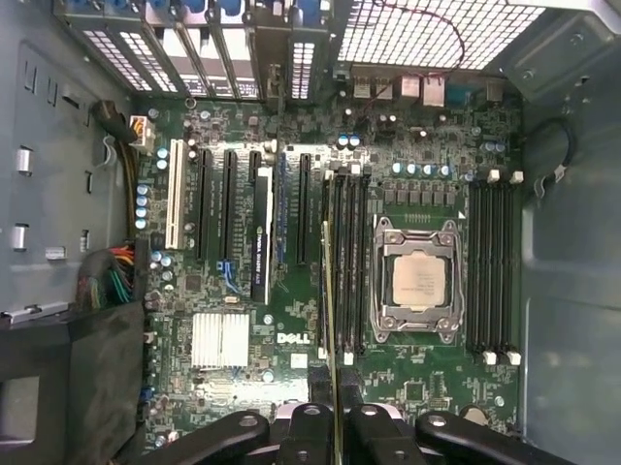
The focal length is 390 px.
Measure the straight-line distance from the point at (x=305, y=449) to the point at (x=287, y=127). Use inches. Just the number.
10.6

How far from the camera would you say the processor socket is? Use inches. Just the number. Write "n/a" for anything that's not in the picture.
12.4

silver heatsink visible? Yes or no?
Yes.

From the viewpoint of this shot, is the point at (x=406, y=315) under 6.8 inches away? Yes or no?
No.

